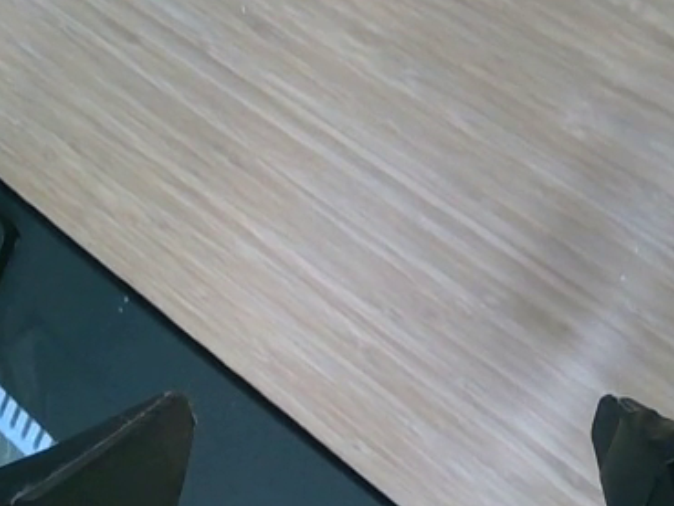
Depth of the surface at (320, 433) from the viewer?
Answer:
350 mm
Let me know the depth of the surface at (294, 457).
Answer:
355 mm
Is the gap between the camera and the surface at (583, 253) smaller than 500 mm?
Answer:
Yes
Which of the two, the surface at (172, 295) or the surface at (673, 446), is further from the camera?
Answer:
The surface at (172, 295)
